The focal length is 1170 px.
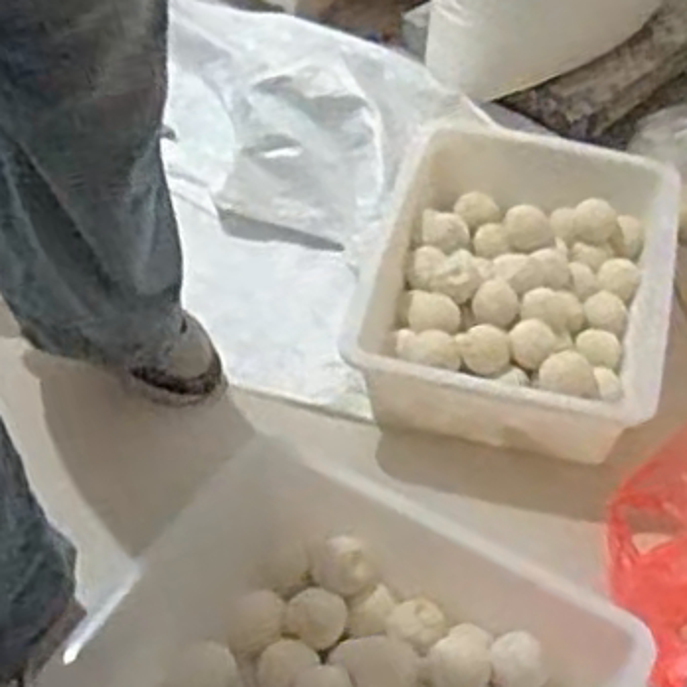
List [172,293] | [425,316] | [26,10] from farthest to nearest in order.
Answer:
[425,316]
[172,293]
[26,10]

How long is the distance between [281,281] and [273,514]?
1.173 feet

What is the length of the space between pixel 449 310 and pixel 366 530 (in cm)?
28.2

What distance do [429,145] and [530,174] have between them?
0.128 metres

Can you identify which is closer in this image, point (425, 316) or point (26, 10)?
point (26, 10)

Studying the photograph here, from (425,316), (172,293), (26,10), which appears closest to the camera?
(26,10)

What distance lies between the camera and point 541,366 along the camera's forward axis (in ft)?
4.000

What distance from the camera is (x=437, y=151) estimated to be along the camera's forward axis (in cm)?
142.2

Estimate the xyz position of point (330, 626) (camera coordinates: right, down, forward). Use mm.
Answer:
(-9, 248, 1046)

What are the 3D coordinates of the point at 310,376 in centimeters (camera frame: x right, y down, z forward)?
(-3.4, 3.5, 129.5)

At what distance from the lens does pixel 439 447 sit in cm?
119.4

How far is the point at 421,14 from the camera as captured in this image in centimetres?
155.3

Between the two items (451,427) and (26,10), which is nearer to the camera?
(26,10)

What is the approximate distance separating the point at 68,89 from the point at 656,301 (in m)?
0.693

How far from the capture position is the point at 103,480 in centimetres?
118.5

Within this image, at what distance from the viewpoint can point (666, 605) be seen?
1.079 m

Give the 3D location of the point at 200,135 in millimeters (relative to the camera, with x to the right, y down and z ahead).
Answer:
(-177, -262, 1494)

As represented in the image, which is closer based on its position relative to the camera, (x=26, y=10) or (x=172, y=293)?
(x=26, y=10)

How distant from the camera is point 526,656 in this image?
1005 mm

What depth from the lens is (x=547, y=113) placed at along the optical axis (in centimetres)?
146.2

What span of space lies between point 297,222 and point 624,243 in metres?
0.389

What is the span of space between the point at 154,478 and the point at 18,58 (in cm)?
50.7

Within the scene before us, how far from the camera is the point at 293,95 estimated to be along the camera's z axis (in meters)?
1.377
